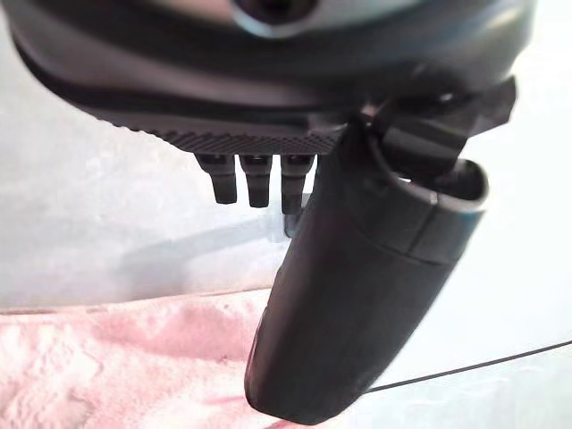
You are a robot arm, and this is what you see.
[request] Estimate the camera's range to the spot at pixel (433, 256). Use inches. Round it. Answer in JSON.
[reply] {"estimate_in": 2}
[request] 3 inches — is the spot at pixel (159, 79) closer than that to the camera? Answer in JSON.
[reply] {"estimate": true}
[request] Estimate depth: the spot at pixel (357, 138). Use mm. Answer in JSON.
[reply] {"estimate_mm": 55}
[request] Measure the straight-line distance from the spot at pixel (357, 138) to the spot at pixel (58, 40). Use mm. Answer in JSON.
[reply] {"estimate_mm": 56}
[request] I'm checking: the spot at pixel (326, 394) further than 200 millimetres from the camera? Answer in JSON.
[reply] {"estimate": false}
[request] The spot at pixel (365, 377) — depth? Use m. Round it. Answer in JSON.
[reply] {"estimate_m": 0.08}
